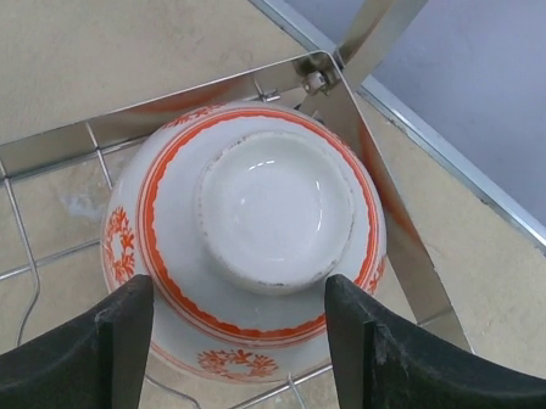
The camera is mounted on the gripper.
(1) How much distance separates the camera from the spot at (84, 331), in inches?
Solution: 3.7 in
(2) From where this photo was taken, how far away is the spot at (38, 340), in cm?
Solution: 9.0 cm
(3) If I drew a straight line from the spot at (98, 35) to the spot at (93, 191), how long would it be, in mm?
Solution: 89 mm
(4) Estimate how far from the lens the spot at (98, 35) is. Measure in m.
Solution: 0.262 m
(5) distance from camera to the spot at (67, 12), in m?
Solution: 0.262 m
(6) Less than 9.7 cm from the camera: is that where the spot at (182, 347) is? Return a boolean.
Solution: False
